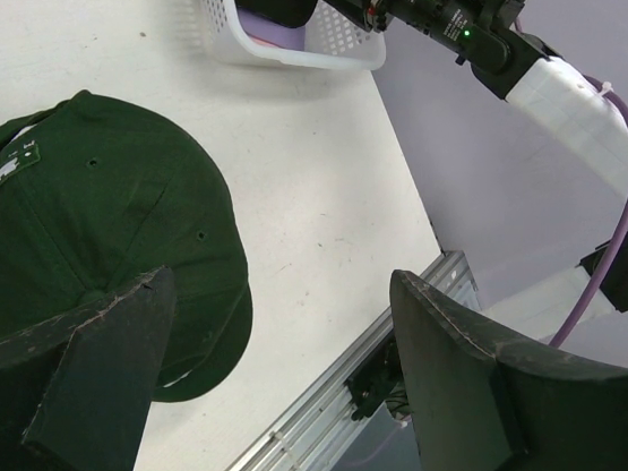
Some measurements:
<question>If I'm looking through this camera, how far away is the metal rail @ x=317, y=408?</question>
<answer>602mm</answer>
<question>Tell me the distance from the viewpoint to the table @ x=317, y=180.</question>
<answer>659mm</answer>
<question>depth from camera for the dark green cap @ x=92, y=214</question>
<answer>213mm</answer>
